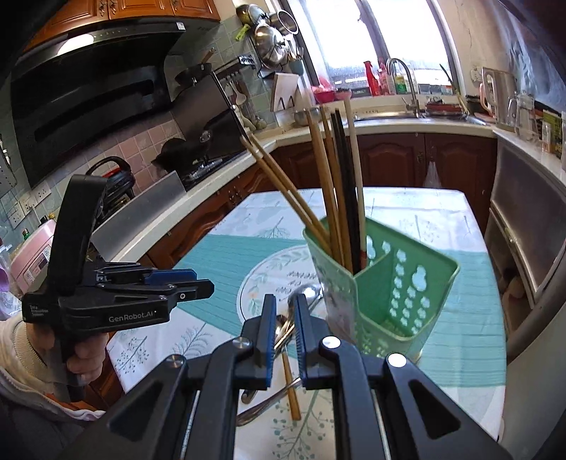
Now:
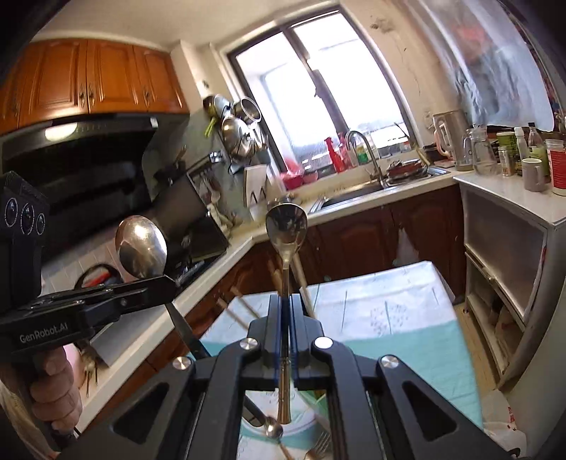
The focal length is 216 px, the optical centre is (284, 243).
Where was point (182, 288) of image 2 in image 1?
[195, 182]
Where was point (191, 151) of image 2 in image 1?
[219, 54]
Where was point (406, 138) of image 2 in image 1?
[449, 82]
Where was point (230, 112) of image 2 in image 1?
[265, 21]
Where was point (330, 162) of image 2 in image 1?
[366, 84]
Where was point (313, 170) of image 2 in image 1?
[347, 88]
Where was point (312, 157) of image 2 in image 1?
[346, 80]
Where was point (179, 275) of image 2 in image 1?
[194, 171]
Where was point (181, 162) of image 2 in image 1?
[207, 64]
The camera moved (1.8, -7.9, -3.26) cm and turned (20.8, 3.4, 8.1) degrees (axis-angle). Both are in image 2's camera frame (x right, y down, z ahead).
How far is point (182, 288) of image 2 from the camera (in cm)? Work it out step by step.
Match in image 1: (195, 182)
Lens distortion: too large to triangulate
Depth by eye ≈ 73.6 cm
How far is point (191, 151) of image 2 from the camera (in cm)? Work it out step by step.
Match in image 1: (219, 54)
Lens distortion: too large to triangulate
Depth by eye ≈ 115.7 cm
